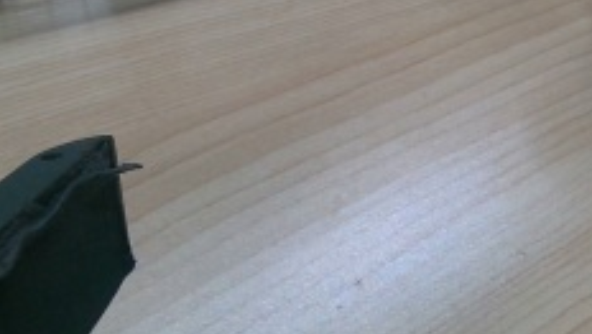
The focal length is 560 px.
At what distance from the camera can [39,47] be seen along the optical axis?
0.692ft

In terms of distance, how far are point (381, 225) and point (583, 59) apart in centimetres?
13.0

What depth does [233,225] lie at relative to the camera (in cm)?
17.4

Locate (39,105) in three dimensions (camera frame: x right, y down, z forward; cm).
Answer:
(-8.7, -2.1, 19.5)

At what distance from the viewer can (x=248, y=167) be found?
18.7 centimetres

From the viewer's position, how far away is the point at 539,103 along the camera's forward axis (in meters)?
0.22

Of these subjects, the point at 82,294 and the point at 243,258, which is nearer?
the point at 82,294

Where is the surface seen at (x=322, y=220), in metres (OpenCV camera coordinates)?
(0.009, 0.017, 0.177)

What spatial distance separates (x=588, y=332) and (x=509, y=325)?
0.03m

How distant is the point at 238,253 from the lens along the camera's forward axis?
0.554ft

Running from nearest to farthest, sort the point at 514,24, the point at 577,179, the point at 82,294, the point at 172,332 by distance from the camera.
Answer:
1. the point at 82,294
2. the point at 172,332
3. the point at 577,179
4. the point at 514,24

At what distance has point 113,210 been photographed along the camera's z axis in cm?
9.4

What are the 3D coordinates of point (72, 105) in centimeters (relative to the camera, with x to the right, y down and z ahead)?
(-7.6, -2.1, 19.6)

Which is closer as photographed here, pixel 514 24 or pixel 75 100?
pixel 75 100

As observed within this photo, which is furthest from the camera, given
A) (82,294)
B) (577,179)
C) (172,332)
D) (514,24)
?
(514,24)

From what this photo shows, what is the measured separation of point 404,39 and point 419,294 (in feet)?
0.37

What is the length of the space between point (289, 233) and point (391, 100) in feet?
0.23

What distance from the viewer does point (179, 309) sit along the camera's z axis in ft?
0.52

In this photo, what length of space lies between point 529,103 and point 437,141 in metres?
0.05

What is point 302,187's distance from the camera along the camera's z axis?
0.18 metres

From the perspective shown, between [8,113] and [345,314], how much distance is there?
13.0 centimetres

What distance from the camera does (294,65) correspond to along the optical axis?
21.6 centimetres
